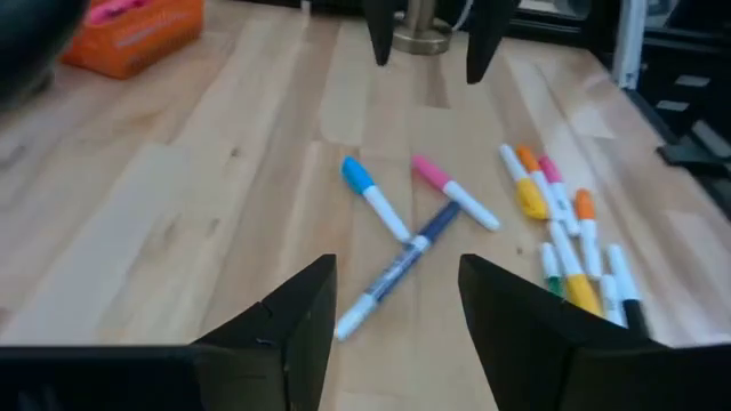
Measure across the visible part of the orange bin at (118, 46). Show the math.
Actual size ≈ 14.4 cm
Opposite edges: (62, 61), (202, 21)
Apparent size = √((202 - 62)² + (61 - 21)²) = 146 px
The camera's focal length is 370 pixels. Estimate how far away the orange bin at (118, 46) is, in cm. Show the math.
Depth = focal length · actual size / apparent size = 370 · 14.4 / 146 = 36.5 cm
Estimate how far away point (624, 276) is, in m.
0.25
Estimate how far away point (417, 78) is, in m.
0.42
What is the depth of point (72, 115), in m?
0.31
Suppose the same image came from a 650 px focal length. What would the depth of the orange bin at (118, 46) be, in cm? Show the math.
Depth = focal length · actual size / apparent size = 650 · 14.4 / 146 = 64.1 cm
